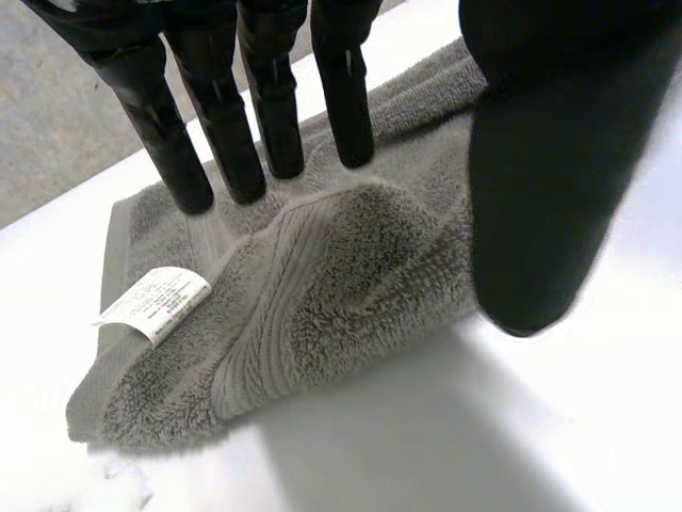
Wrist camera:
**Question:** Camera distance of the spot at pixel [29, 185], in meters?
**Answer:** 0.598 m or so.

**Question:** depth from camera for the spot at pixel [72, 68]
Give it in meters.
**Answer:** That's 0.566 m.

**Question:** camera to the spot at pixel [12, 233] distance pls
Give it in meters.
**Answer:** Depth: 0.564 m.

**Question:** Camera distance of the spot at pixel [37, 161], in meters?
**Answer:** About 0.591 m from the camera.

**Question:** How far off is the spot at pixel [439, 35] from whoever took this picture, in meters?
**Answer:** I'd estimate 0.577 m.

